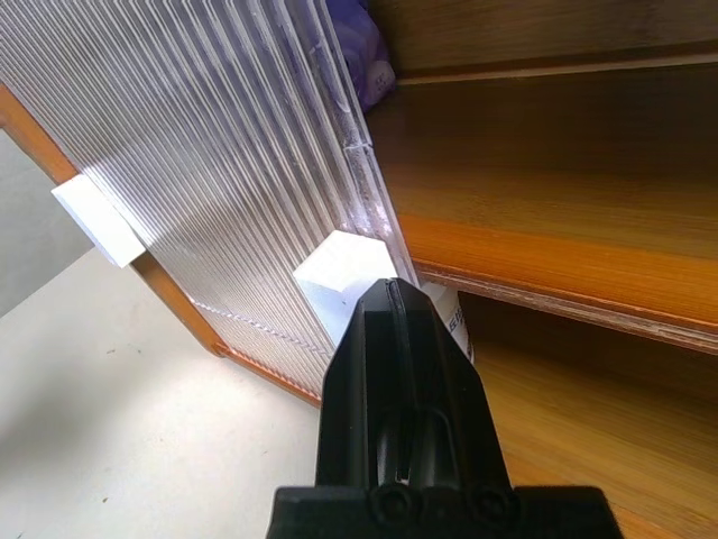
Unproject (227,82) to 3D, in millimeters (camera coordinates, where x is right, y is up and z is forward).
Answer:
(-35, 51, 122)

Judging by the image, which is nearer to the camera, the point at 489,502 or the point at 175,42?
the point at 489,502

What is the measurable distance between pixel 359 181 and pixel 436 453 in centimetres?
6.8

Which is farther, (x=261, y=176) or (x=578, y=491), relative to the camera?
(x=261, y=176)

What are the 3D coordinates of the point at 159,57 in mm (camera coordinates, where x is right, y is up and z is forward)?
(-60, 65, 136)

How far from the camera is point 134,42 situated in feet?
0.463

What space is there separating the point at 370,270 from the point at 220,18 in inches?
2.95

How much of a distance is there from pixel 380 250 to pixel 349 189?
0.018 m

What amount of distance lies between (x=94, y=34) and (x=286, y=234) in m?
0.097

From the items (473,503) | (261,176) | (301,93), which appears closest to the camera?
(473,503)

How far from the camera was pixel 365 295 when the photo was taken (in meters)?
0.098

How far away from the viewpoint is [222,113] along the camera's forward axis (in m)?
0.132

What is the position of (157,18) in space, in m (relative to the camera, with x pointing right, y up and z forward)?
(-0.057, 0.073, 0.129)

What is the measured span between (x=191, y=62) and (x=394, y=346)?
10.3 centimetres

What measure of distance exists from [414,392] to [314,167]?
7.0 centimetres

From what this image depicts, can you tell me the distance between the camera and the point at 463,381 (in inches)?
3.01

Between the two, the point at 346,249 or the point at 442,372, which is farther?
the point at 346,249

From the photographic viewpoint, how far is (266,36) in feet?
0.337

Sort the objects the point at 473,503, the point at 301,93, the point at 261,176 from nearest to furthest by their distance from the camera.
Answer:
the point at 473,503 < the point at 301,93 < the point at 261,176

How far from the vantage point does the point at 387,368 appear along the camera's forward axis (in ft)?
0.252

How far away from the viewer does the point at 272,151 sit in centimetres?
12.8

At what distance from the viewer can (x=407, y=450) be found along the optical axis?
7.4 cm

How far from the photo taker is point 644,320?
0.160 metres
